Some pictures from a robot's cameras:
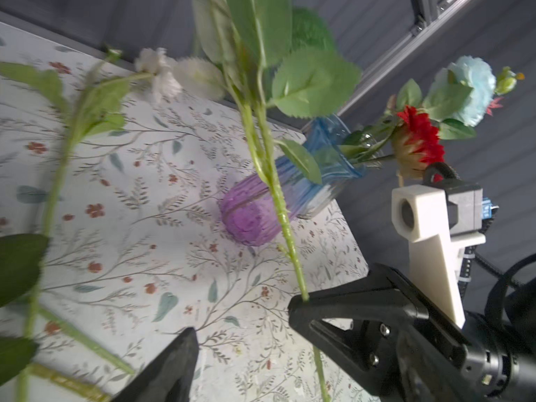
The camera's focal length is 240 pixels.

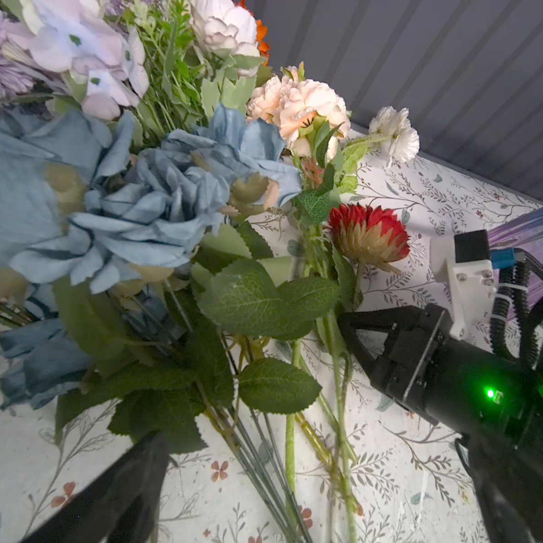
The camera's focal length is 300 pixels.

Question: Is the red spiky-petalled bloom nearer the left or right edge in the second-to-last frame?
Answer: right

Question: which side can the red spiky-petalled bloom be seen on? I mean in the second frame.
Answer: right

